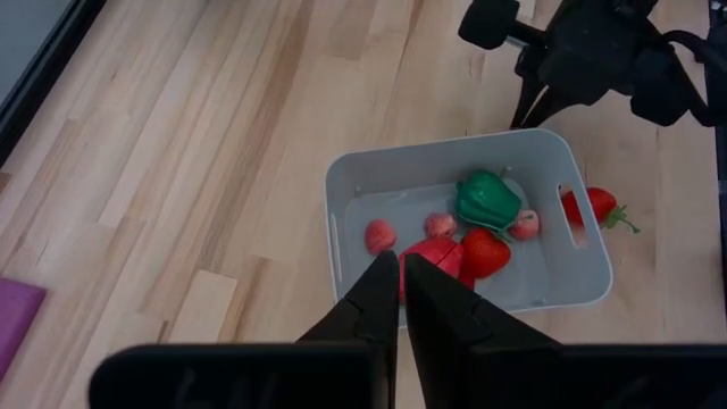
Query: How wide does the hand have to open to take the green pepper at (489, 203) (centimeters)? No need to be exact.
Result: 6 centimeters
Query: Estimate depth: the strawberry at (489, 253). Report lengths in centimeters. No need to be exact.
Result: 31 centimeters
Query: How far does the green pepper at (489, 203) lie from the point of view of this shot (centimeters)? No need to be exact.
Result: 32 centimeters
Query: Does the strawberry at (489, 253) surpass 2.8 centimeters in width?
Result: yes
